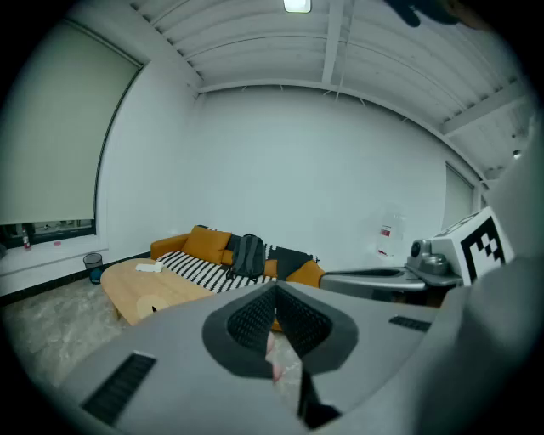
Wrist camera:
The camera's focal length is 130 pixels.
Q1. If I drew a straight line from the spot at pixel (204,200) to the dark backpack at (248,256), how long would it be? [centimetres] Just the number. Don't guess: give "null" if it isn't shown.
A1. 97

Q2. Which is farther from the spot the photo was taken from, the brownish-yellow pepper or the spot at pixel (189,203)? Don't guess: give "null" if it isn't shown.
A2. null

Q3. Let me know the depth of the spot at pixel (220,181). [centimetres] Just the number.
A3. 153

